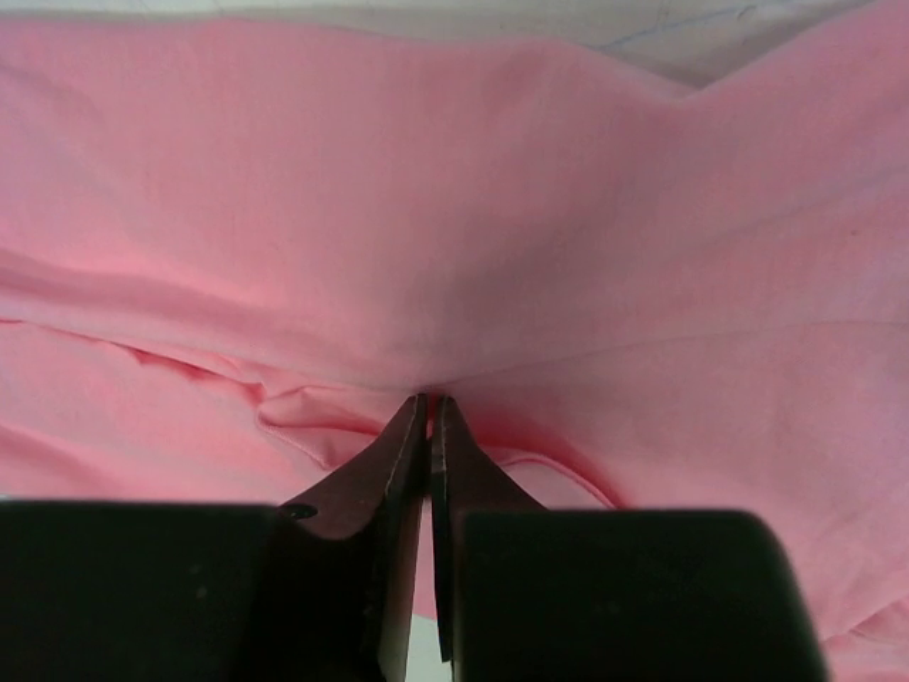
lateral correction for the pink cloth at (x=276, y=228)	left 4.3 cm
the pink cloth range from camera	15.2 cm
